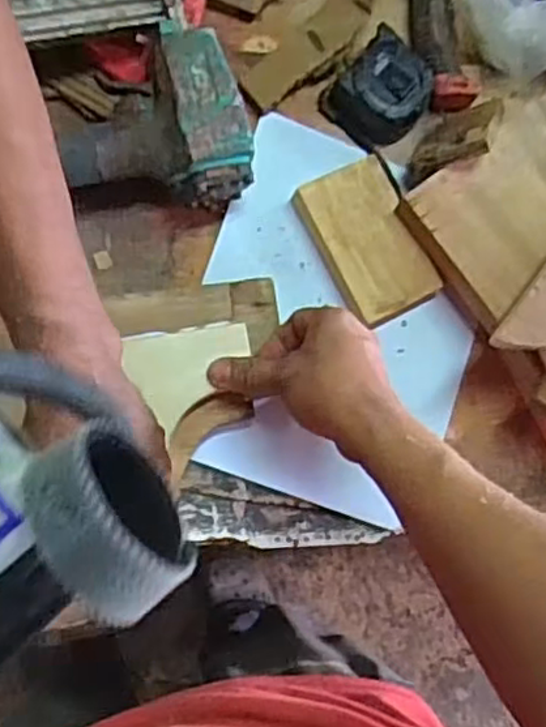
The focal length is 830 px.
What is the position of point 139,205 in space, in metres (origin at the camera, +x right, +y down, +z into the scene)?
(-0.101, -0.117, 0.641)

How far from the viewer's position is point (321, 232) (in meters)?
0.643

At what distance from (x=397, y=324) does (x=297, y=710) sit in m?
0.310

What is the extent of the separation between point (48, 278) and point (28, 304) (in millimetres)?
17

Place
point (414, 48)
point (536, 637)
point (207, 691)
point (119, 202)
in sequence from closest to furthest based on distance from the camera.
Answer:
point (536, 637) < point (207, 691) < point (119, 202) < point (414, 48)

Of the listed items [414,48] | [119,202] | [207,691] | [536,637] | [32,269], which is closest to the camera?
[536,637]

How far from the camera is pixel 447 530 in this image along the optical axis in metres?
0.427

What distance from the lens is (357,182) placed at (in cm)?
66.0

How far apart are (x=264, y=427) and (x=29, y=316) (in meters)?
0.240

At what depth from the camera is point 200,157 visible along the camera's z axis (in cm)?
59.0

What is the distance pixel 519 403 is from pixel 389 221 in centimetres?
17.6

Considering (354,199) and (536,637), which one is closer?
(536,637)

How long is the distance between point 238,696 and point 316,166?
40.2 centimetres

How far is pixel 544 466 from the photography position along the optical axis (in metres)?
0.662

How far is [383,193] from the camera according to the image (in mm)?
663

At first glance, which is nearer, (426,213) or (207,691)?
(207,691)

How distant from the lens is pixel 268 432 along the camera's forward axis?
2.036ft

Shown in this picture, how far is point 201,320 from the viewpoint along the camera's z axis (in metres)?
0.604

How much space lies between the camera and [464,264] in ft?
2.097

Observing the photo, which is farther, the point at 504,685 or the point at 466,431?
the point at 466,431

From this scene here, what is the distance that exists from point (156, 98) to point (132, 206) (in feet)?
0.261

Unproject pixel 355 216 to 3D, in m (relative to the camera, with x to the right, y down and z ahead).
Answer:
(0.063, -0.111, 0.656)

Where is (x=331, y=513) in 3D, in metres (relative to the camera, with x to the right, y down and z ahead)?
(0.044, 0.115, 0.627)
